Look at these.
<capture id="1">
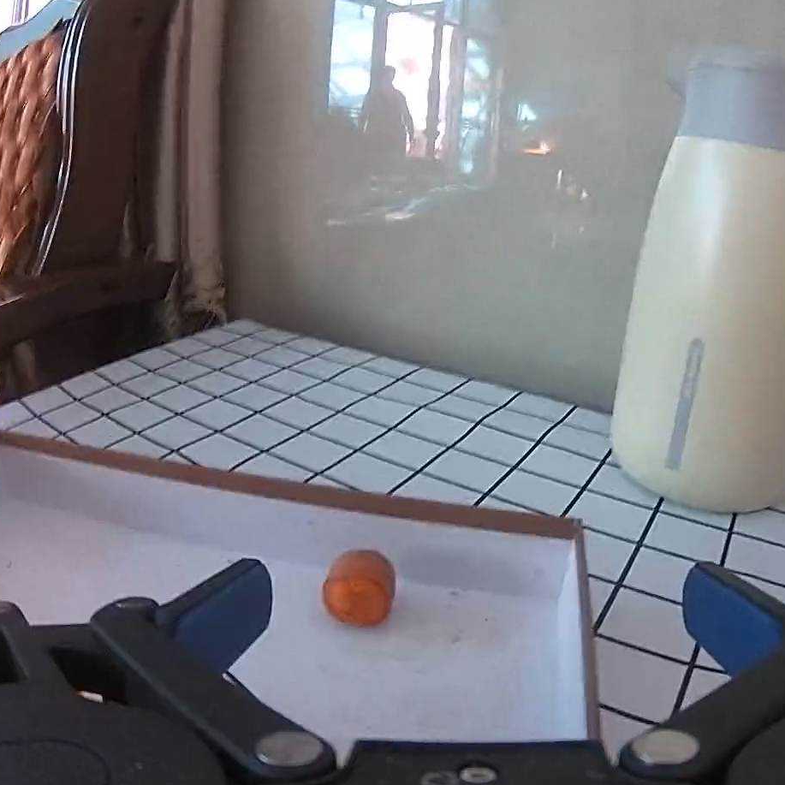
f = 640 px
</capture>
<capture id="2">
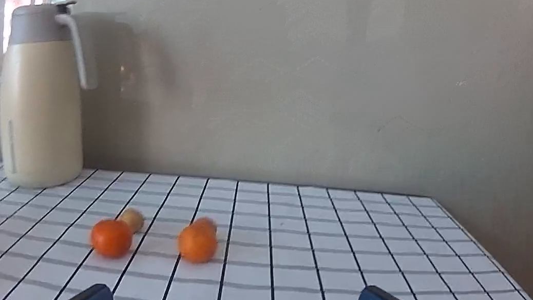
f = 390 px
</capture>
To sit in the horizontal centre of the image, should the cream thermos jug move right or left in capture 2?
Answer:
right
